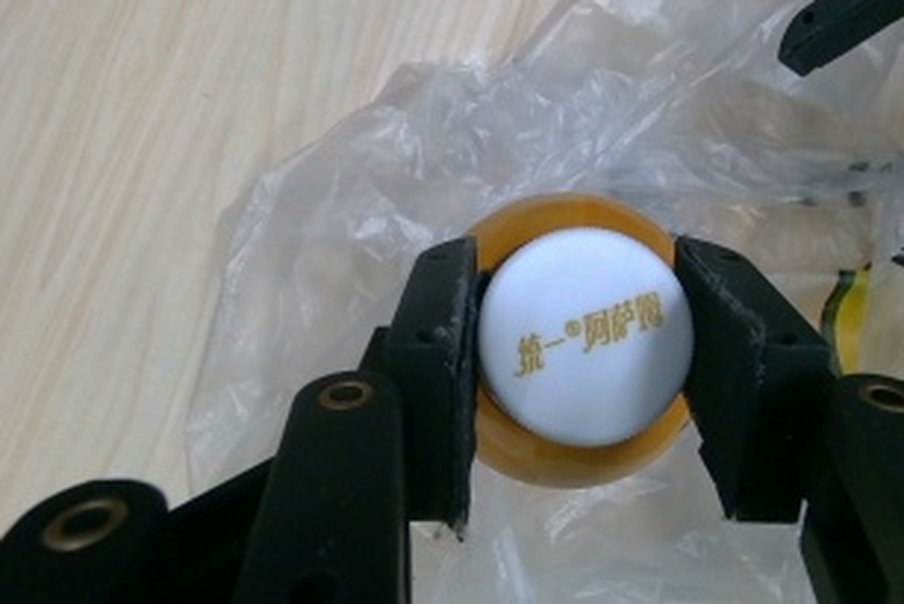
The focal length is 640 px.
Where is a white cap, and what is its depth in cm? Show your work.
Pixel: (584, 322)
Edge pixels: (585, 228), (585, 446)
Size in the image = 446 - 228 = 218 px
Physical size ≈ 3.1 cm
Depth = focal length × physical size / size in the image = 640 × 3.1 / 218 = 9.1 cm
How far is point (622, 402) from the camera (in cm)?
9.1
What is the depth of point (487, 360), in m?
0.091
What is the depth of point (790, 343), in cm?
7.6
